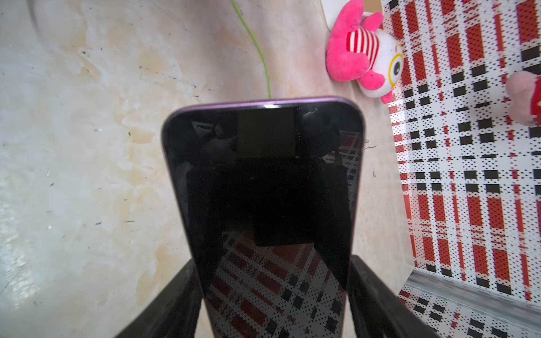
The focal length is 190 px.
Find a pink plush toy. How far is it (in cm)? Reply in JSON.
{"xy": [365, 57], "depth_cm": 30.6}
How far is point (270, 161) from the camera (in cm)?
7.5
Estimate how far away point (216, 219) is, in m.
0.080
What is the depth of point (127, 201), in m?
0.179
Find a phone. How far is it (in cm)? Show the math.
Position in the image: (263, 161)
Endpoints: (182, 219), (354, 216)
Apparent size = √((354 - 182)² + (219 - 216)²) = 172 px
Actual size ≈ 7.3 cm
Distance from the camera = focal length × actual size / apparent size = 190 × 7.3 / 172 = 8.1 cm
